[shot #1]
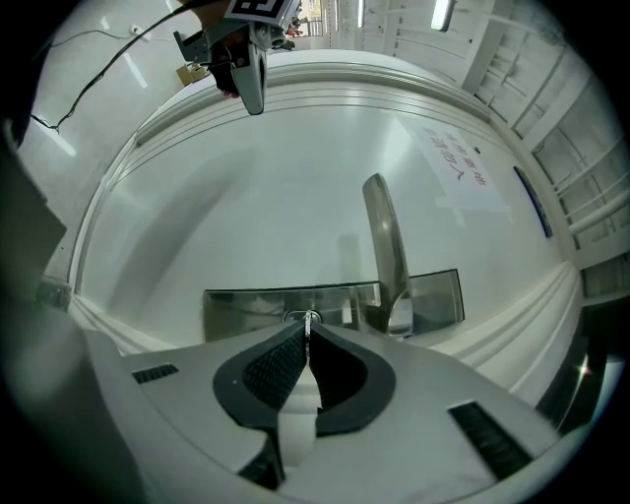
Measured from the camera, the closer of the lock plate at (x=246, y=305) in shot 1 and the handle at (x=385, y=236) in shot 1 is the handle.
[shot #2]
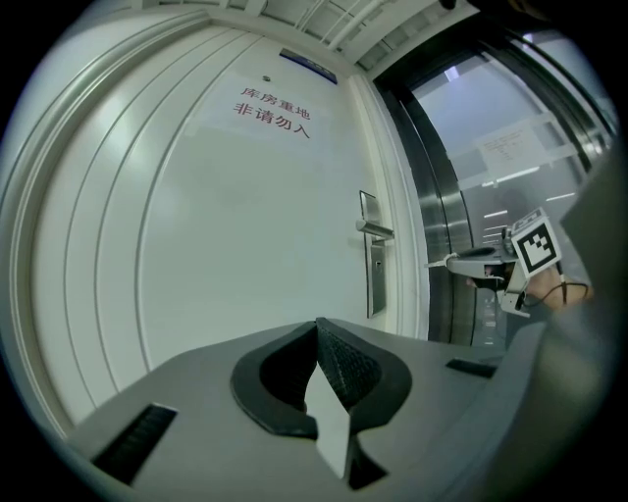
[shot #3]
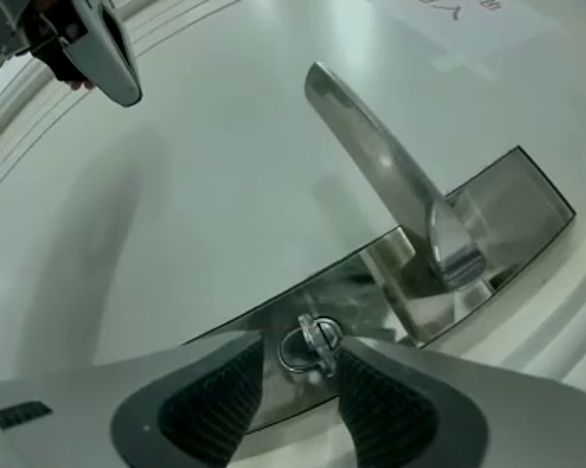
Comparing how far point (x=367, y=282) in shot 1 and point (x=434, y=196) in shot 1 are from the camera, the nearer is point (x=367, y=282) in shot 1.
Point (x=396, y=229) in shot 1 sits 10 centimetres from the camera.
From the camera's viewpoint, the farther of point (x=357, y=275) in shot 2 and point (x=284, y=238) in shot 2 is point (x=357, y=275) in shot 2.
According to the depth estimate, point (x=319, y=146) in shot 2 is 33 centimetres from the camera.
